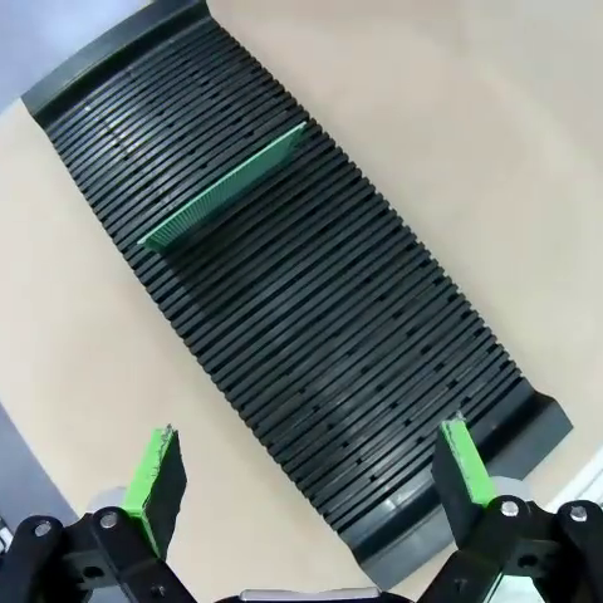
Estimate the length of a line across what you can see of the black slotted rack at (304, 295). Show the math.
Real size ≈ 17.7 cm
Edge pixels: (193, 354), (383, 199)
Apparent size = √((383 - 193)² + (354 - 199)²) = 245 px
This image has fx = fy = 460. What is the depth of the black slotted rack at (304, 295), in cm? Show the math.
Distance from the camera = focal length × real size / apparent size = 460 × 17.7 / 245 = 33.2 cm
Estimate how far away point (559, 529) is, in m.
0.085
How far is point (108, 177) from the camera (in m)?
0.320
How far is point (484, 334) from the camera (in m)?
0.314
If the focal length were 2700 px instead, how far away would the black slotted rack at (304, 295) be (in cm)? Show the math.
Distance from the camera = focal length × real size / apparent size = 2700 × 17.7 / 245 = 195.1 cm
